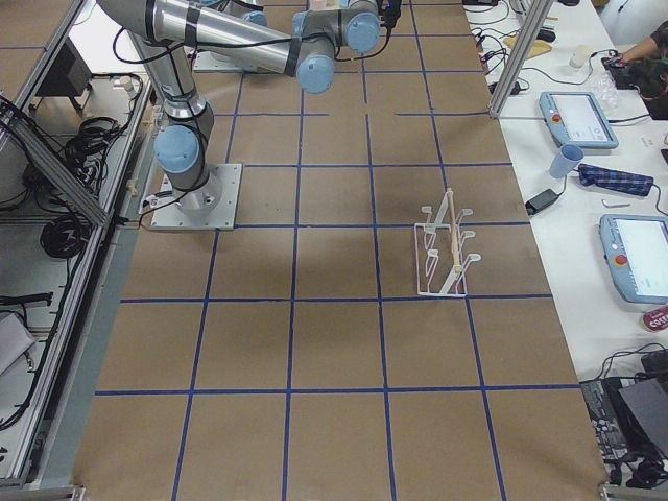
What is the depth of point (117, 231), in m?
2.12
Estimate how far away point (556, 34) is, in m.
1.77
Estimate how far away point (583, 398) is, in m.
0.94
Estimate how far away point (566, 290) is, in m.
1.15
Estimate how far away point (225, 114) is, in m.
1.42
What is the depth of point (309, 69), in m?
0.77
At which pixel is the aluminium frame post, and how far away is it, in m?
(532, 23), 1.107 m
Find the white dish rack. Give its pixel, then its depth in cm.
(444, 264), 110.7 cm
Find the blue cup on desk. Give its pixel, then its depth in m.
(568, 157), 1.304 m
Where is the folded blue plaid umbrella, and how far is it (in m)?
(621, 181), 1.307 m
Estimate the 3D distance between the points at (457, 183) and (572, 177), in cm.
44.8
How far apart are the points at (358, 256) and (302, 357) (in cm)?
32.8
